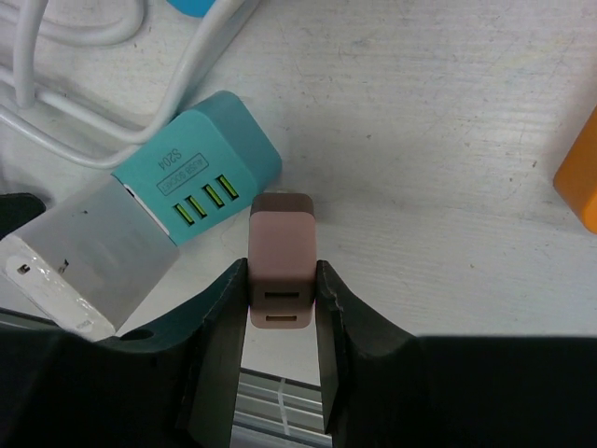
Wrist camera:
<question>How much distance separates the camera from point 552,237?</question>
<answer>The depth of point 552,237 is 6.7 inches.</answer>
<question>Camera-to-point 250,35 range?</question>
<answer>The distance from the camera to point 250,35 is 6.1 inches.</answer>
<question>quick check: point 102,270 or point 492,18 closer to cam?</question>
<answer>Depth-wise, of point 102,270 and point 492,18, the nearer is point 492,18.</answer>
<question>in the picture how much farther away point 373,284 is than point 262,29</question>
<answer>The camera's distance to point 373,284 is greater than its distance to point 262,29 by 2.3 inches.</answer>
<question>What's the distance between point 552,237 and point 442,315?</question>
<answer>The direct distance between point 552,237 and point 442,315 works out to 2.8 inches.</answer>
